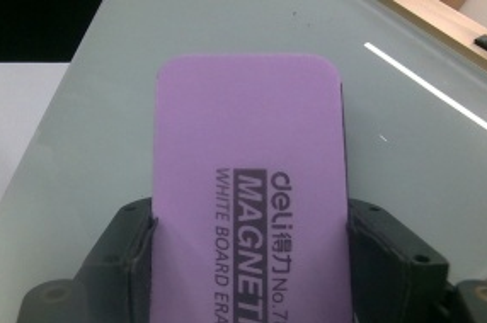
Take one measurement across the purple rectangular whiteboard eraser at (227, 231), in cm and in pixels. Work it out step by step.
True size ≈ 4.7 cm
Edges: (155, 231), (344, 231)
Size in the image = 344 − 155 = 189 px
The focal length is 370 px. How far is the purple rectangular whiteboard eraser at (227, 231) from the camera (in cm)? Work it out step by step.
Depth = focal length × true size ÷ size in the image = 370 × 4.7 ÷ 189 = 9.2 cm
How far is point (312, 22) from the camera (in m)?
0.138
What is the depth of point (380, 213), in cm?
9.0
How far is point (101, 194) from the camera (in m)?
0.191
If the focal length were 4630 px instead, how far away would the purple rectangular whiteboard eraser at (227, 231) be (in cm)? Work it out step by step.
Depth = focal length × true size ÷ size in the image = 4630 × 4.7 ÷ 189 = 115.1 cm
